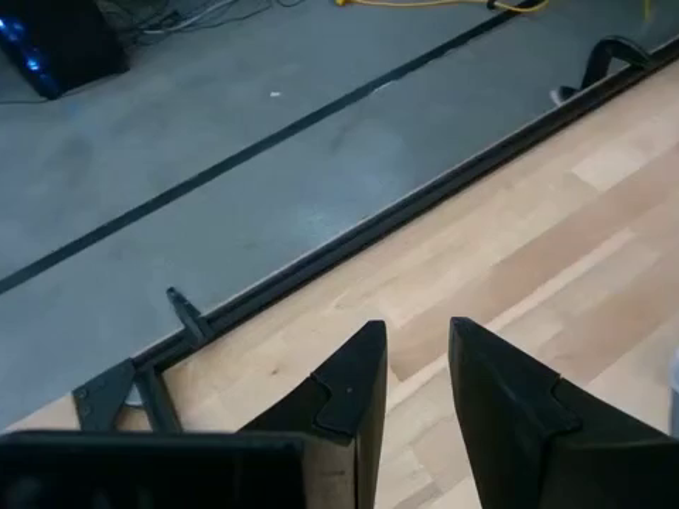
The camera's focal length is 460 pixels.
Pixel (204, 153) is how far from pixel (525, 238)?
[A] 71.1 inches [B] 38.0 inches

[A] 71.1 inches

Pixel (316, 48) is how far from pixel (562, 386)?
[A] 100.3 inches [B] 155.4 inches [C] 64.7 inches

[A] 100.3 inches

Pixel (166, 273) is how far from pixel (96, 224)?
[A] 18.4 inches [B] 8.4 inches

[A] 18.4 inches

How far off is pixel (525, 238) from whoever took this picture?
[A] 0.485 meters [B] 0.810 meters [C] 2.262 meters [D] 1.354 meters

[A] 0.485 meters

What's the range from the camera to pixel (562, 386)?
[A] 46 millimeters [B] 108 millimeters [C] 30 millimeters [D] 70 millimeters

[D] 70 millimeters

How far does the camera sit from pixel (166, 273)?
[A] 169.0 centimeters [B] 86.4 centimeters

[A] 169.0 centimeters

